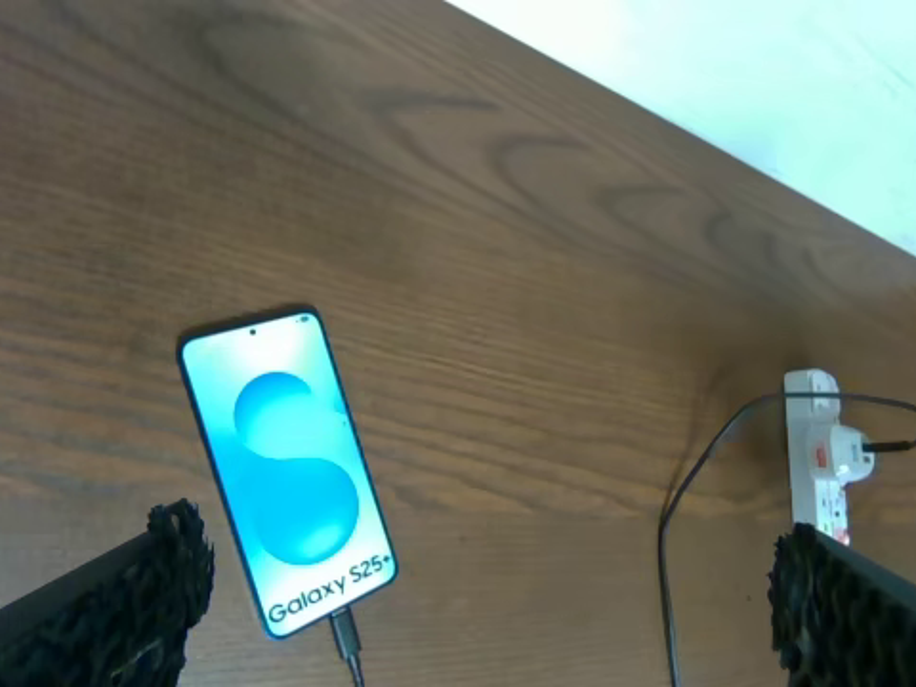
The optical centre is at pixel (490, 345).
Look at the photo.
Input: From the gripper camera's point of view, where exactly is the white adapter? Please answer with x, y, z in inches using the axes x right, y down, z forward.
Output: 11.7, 4.0, 21.1
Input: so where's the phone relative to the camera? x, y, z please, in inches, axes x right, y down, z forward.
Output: -4.8, 0.3, 12.5
